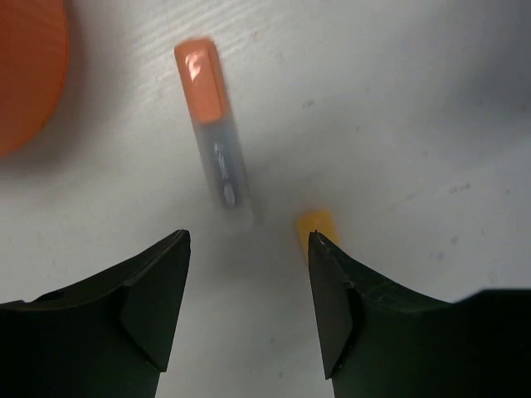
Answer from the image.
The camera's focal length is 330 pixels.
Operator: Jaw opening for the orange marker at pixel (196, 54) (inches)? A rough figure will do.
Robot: 1 in.
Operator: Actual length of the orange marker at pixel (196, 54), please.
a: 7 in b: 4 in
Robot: b
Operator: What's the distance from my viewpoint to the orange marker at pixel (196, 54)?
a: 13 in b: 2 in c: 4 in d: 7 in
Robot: d
